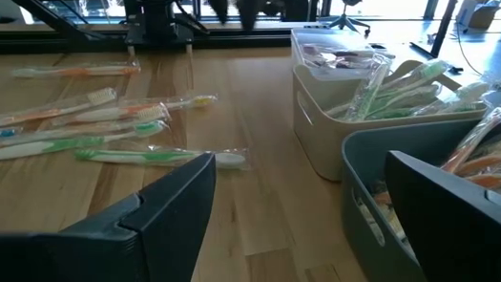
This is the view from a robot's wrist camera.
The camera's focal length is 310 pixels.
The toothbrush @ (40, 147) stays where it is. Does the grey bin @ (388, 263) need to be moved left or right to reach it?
left
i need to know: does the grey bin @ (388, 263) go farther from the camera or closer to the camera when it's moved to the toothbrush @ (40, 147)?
farther
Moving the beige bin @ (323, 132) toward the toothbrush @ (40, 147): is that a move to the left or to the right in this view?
left
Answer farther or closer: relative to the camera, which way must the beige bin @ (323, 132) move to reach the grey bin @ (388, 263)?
closer
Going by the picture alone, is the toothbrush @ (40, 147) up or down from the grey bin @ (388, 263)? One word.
up
